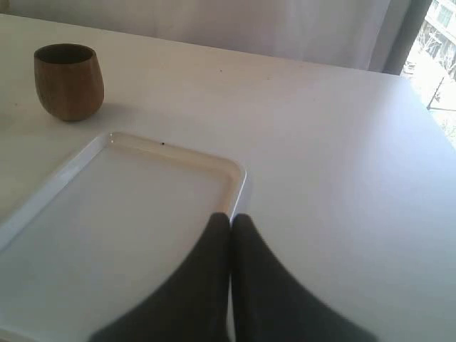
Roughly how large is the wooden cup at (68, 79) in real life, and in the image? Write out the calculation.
Real span: about 9.6 cm
Edge pixels: (65, 43), (73, 121)
Span in the image = sqrt((73 - 65)^2 + (121 - 43)^2) = 78 px
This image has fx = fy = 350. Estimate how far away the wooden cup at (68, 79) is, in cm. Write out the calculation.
Depth = focal length * real span / span in the image = 350 * 9.6 / 78 = 43.1 cm
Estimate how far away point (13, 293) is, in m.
0.26
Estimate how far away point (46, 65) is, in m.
0.39
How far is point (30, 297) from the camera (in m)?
0.25
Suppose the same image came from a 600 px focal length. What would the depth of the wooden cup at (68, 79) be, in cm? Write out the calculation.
Depth = focal length * real span / span in the image = 600 * 9.6 / 78 = 73.8 cm
